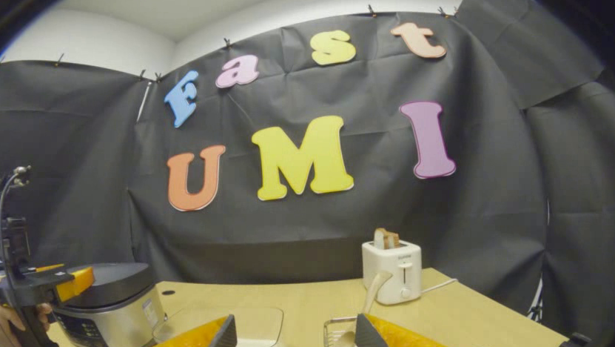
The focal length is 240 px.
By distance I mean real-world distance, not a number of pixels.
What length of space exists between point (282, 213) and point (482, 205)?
735mm

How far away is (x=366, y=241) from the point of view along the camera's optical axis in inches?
30.01

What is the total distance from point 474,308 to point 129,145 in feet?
5.414

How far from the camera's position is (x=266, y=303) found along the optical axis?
59.5cm

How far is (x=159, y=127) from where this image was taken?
111.7 centimetres

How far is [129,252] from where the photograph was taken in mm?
854

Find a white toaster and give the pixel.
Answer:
(391, 271)

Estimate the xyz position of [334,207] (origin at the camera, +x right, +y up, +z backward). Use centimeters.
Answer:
(9.6, -13.1, -80.5)

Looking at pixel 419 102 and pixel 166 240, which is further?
pixel 166 240

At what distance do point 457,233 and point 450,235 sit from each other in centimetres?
2.9

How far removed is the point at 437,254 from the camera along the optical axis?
2.346 ft

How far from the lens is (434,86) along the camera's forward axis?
0.759m

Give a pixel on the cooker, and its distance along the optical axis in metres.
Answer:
(109, 308), 0.218 metres

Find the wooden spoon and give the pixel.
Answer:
[371, 293]

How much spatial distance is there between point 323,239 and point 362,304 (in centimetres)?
31.2

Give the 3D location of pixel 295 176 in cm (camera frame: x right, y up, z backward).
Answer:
(-4.3, -1.3, -86.5)

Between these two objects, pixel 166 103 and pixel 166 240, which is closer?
pixel 166 240

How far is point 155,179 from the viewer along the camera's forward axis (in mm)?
1005

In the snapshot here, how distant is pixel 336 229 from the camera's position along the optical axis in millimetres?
789

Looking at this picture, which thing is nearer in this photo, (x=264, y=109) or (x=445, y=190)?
(x=445, y=190)

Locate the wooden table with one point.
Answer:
(486, 326)
